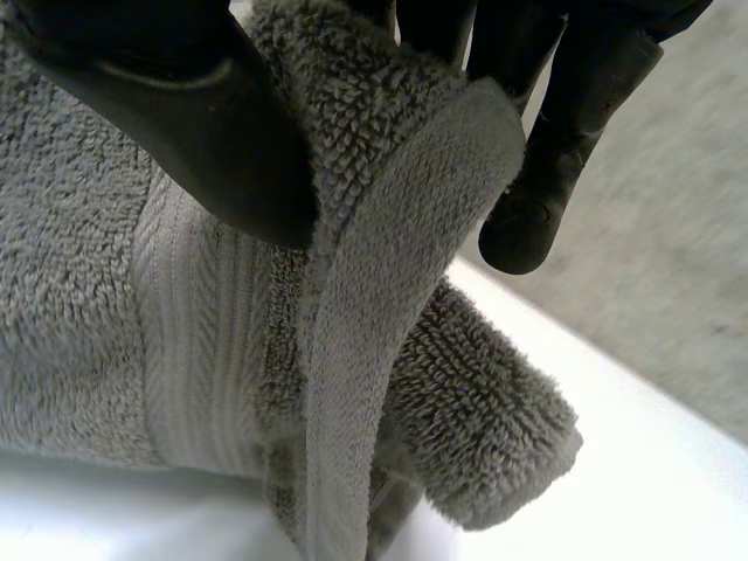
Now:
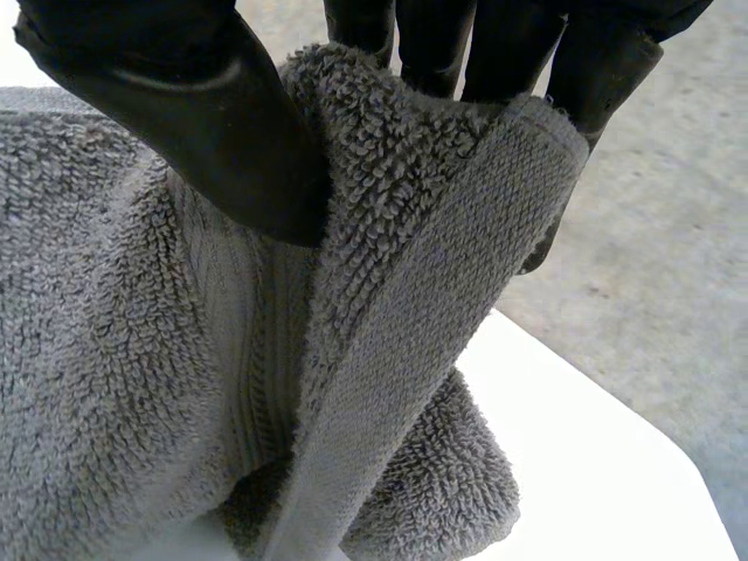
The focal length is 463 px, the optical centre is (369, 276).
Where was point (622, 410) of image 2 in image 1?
out of view
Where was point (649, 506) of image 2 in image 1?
out of view
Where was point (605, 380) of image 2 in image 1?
[742, 432]
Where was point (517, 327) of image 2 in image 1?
[627, 371]
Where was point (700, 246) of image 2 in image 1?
out of view
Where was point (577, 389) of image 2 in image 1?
[711, 447]
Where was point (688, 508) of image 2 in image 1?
out of view
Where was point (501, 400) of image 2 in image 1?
[632, 470]
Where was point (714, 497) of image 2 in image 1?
out of view
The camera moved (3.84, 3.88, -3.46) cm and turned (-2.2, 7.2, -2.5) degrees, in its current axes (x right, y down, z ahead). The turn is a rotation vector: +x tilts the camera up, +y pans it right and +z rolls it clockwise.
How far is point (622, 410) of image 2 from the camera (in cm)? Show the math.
Match in image 1: out of view, so can't triangulate
Estimated depth ≈ 62.4 cm
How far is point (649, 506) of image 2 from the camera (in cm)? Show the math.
Match in image 1: out of view, so can't triangulate
Estimated depth ≈ 43.3 cm
